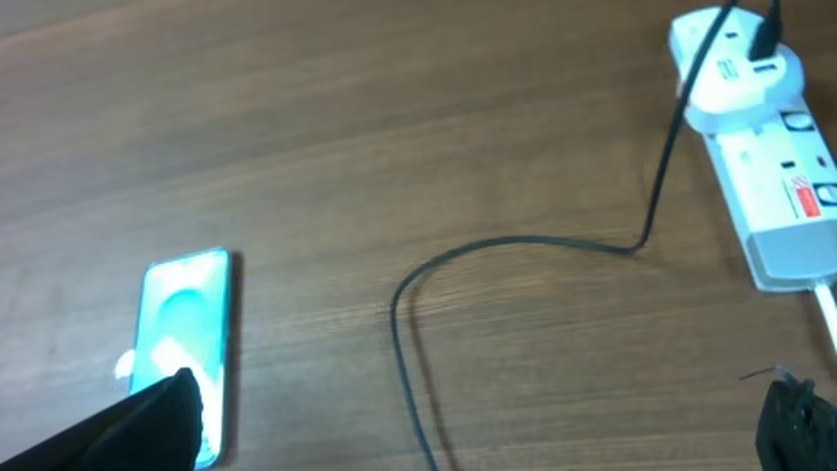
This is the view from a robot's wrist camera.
- tool tip to the phone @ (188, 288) along axis (centimetres): 27
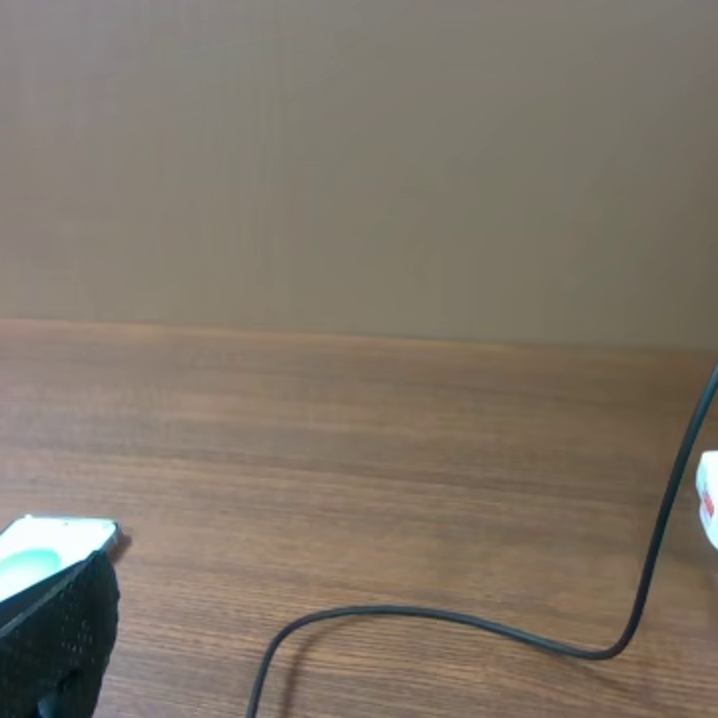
- tool tip to the phone @ (40, 545) along axis (centimetres): 21
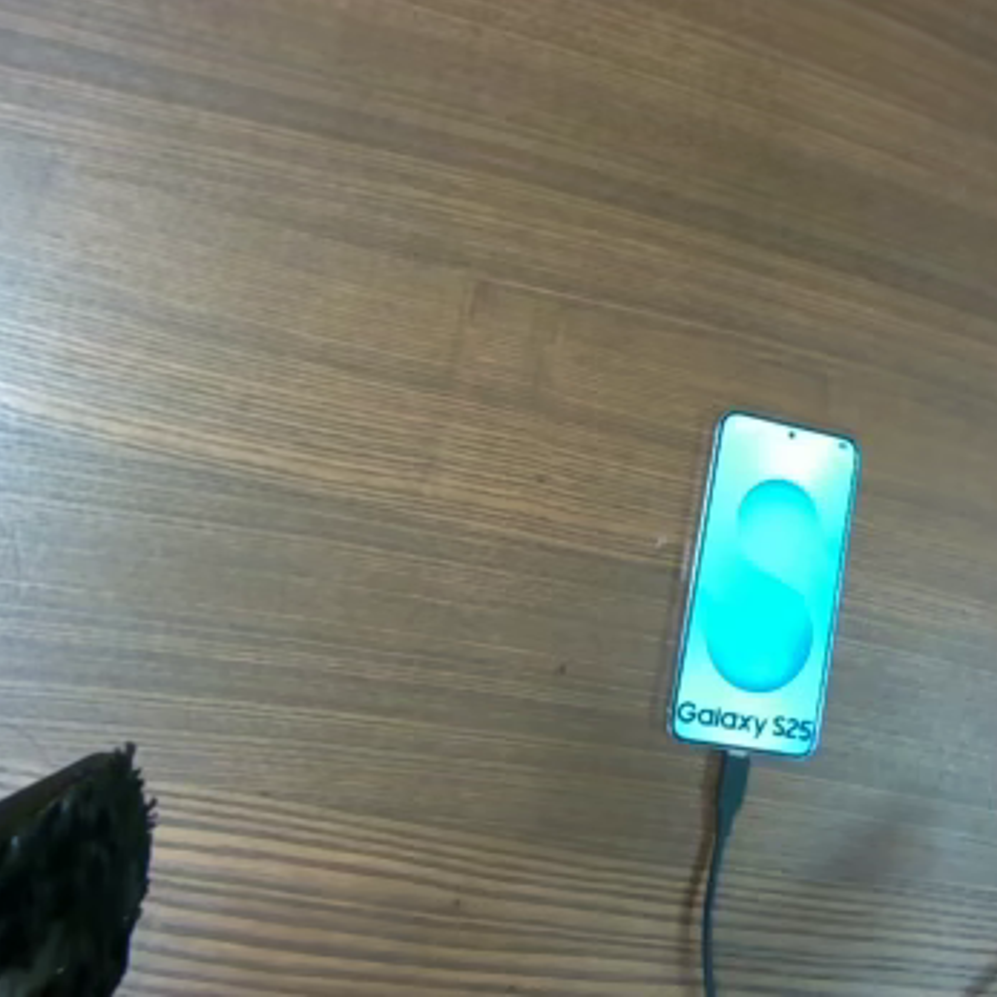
- tool tip to the phone along axis (centimetres): 29
